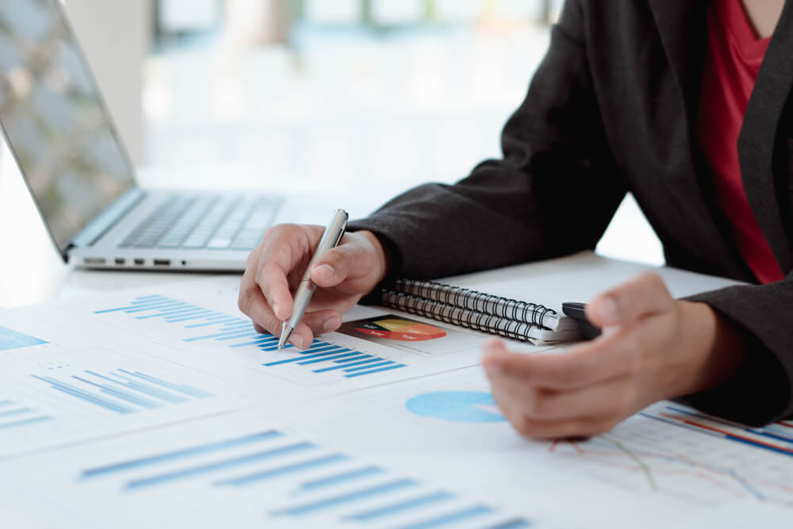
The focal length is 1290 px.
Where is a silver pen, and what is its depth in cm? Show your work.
Position in the image: (307, 282)
Endpoints: (278, 347), (342, 209)
Apparent size = √((342 − 278)² + (347 − 209)²) = 152 px
Physical size ≈ 8.9 cm
Depth = focal length × physical size / apparent size = 1290 × 8.9 / 152 = 75.5 cm
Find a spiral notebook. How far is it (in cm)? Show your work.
Position in the image: (481, 311)
Endpoints: (383, 290), (581, 335)
Apparent size = √((581 − 383)² + (335 − 290)²) = 203 px
Physical size ≈ 12.3 cm
Depth = focal length × physical size / apparent size = 1290 × 12.3 / 203 = 78.2 cm
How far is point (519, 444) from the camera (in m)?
0.61
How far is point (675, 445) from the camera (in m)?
0.62
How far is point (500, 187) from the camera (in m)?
1.00
